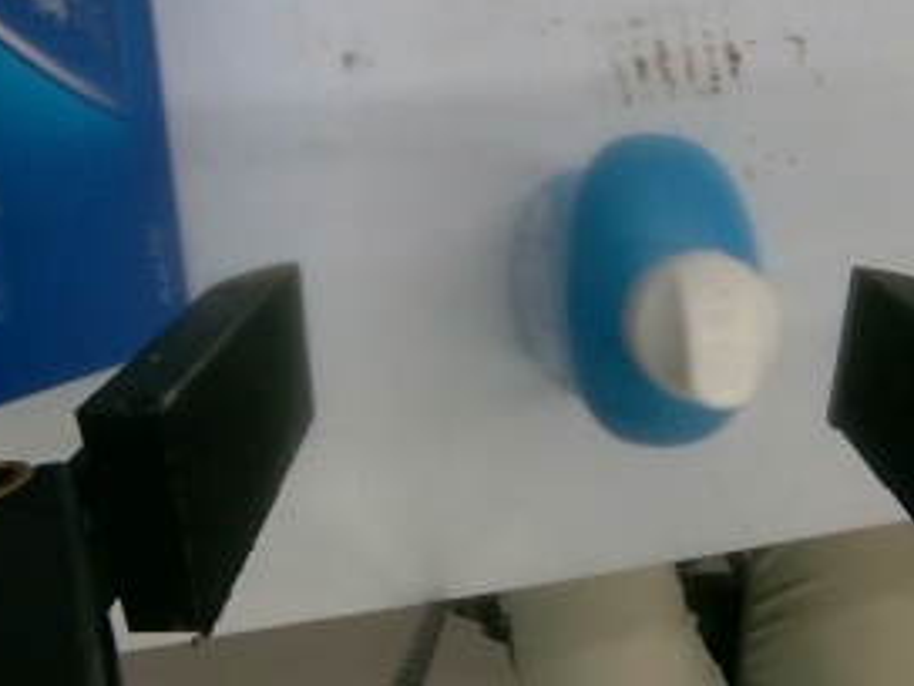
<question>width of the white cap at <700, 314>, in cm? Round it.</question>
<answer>Close to 3 cm.</answer>
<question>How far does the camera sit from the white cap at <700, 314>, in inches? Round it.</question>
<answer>Roughly 6 in from the viewpoint.</answer>
